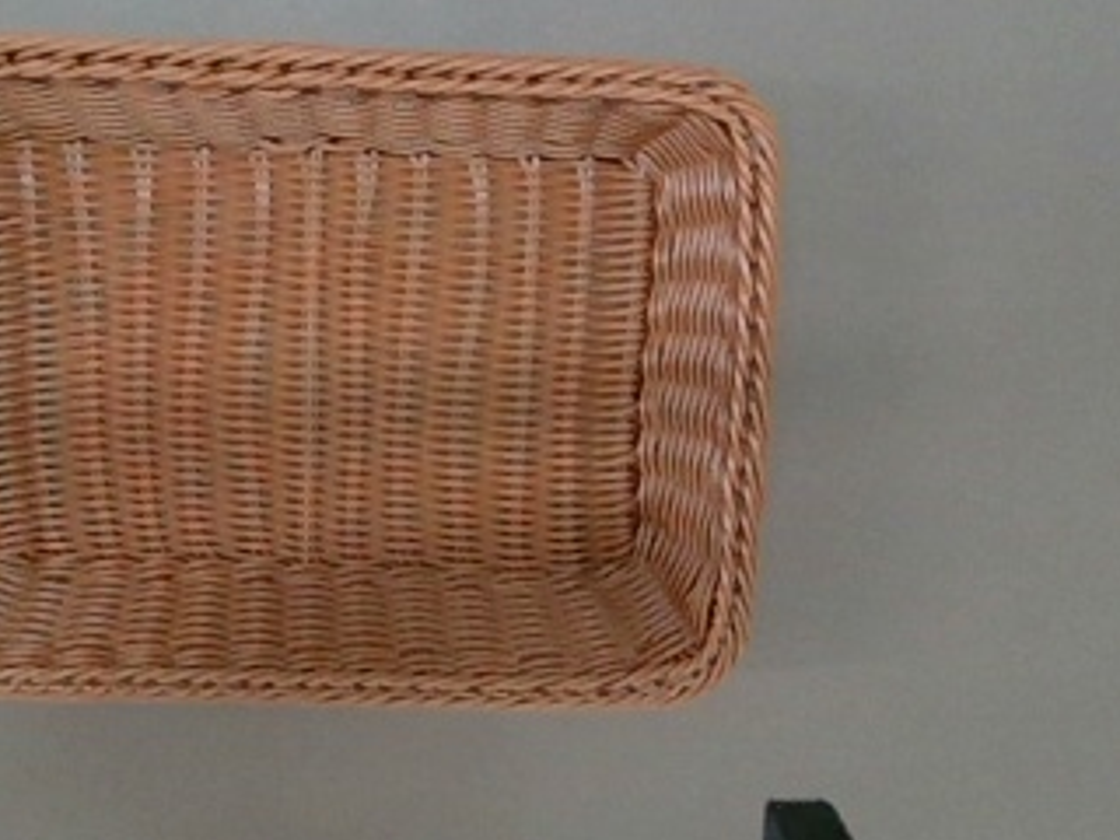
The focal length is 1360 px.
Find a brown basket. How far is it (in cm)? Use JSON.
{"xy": [285, 64], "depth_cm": 47.5}
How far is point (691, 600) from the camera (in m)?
0.532
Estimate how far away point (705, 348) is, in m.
0.519
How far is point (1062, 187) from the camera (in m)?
0.558
